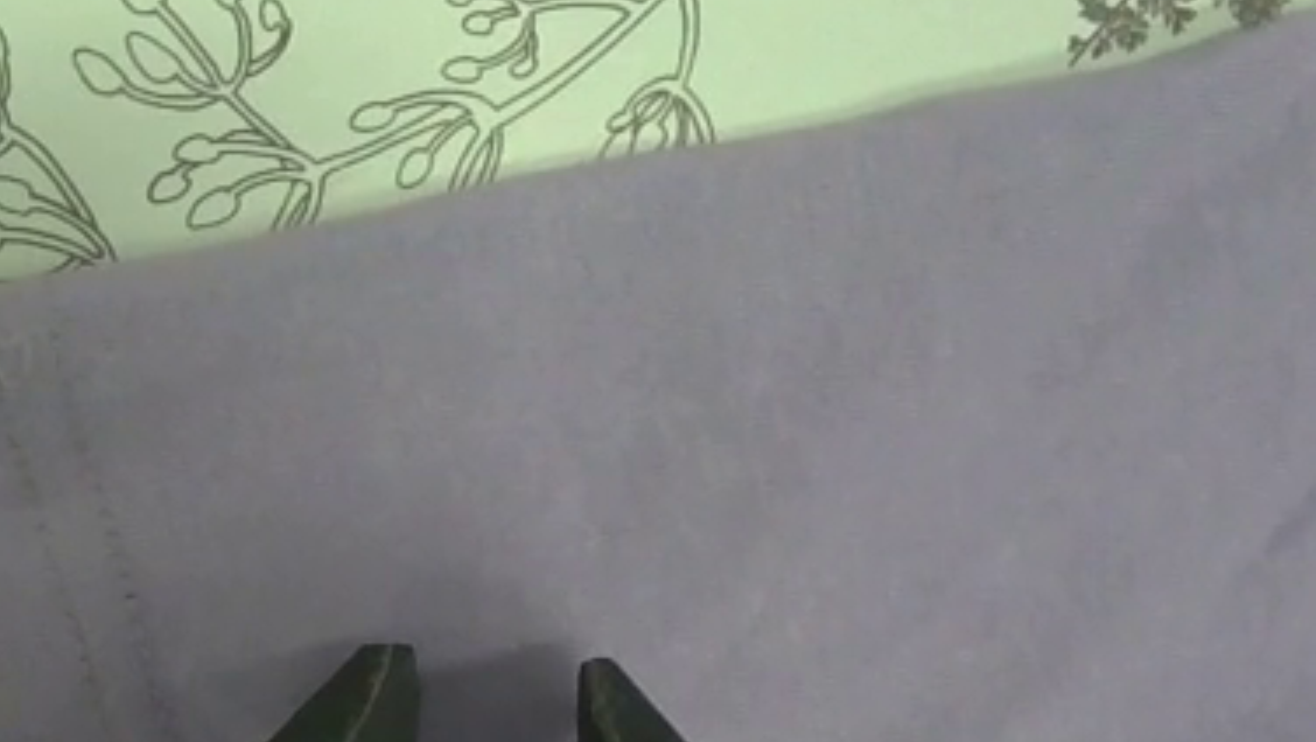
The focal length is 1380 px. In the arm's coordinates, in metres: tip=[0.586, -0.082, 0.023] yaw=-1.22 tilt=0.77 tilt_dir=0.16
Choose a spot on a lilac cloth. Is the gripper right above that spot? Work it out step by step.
Lilac cloth: at (1097, 484)
Going straight down, the gripper lands at: (476, 670)
Offset right in the picture: about 0.076 m
Offset up in the picture: about 0.020 m
Picture right, in the arm's axes = (cos(yaw), sin(yaw)) = (cos(-1.22), sin(-1.22)) = (0.344, -0.939)
Picture up, in the arm's axes = (-sin(yaw), cos(yaw)) = (0.939, 0.344)
Move = offset right * picture right + offset up * picture up = 0.076 * (0.344, -0.939) + 0.020 * (0.939, 0.344) = (0.045, -0.064) m
Goal = tip + move = (0.586, -0.082) + (0.045, -0.064) = (0.631, -0.146) m
Length of the move = sqrt(0.045^2 + (-0.064)^2) = 0.078 m
Lined up (within 0.02 m)? 0.078 >= 0.02, so no
